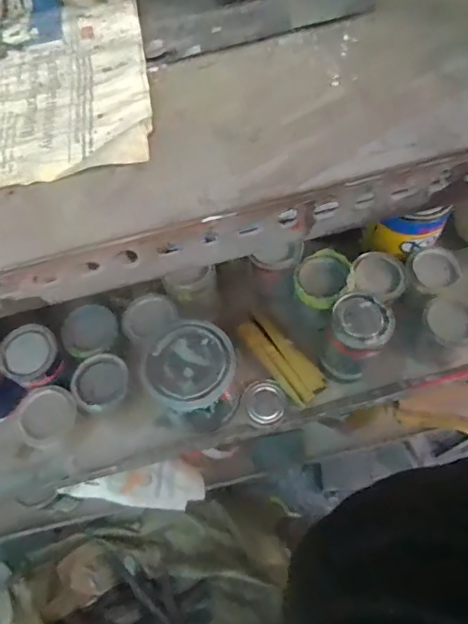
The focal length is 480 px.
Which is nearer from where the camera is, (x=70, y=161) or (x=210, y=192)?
(x=210, y=192)

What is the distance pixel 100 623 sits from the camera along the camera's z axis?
1.05 metres

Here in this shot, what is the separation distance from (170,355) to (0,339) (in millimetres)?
221

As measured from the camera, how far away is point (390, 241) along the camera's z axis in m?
0.67

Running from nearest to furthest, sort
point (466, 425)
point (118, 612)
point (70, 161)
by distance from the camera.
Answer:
point (70, 161), point (466, 425), point (118, 612)

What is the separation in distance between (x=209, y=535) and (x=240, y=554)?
0.09 m

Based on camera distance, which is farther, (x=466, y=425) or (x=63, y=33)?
(x=466, y=425)

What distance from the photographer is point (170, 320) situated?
638mm

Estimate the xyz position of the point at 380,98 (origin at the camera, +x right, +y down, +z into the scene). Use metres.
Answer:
(0.084, -0.122, 0.275)

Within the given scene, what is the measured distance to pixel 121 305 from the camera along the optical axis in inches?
25.47

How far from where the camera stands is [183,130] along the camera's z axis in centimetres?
27.4

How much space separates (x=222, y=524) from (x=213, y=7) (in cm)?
109.6

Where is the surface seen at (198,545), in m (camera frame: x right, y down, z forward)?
(-0.083, 0.549, 1.133)

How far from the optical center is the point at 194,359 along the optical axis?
0.54 m

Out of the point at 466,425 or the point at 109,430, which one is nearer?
the point at 109,430

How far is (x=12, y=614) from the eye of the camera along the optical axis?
0.96m

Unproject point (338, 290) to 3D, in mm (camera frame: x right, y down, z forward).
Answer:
(130, -27, 601)

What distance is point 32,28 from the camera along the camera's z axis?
1.079 ft

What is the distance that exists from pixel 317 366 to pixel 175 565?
2.342 feet

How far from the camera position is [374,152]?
9.71 inches

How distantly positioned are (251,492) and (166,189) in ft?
3.92

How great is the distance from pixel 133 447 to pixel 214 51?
1.605 feet

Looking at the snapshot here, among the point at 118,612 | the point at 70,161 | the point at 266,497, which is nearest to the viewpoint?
the point at 70,161
